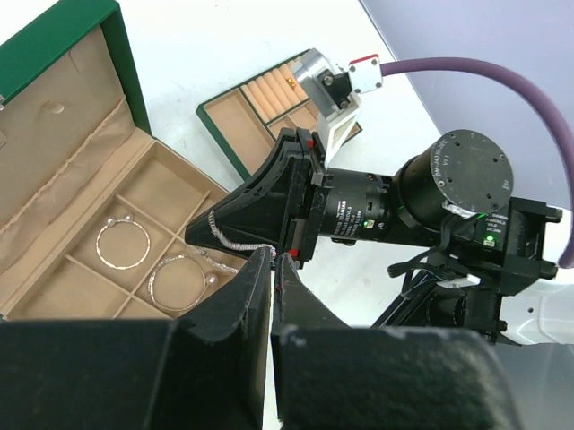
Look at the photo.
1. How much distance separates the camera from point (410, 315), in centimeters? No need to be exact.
around 57 centimeters
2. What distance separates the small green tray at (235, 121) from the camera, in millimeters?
around 498 millimeters
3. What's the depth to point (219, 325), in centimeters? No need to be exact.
around 7 centimeters
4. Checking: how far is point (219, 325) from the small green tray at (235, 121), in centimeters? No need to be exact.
around 46 centimeters
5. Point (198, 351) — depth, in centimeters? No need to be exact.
around 4 centimeters
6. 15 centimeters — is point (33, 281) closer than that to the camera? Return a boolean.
false
